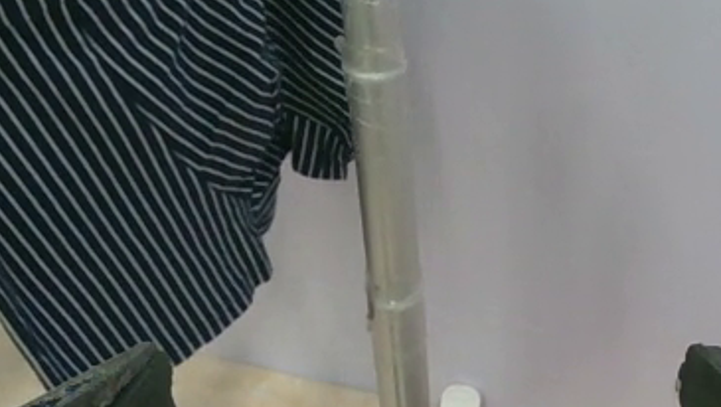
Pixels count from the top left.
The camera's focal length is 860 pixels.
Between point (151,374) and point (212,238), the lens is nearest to point (151,374).
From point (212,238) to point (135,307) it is 47 mm.
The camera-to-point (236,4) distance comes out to 389 mm.
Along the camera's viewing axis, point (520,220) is 543 mm out.
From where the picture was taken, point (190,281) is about 405 mm away.
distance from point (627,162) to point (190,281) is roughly 260 mm
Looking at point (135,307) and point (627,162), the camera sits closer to point (135,307).
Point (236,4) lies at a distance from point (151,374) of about 275 mm.
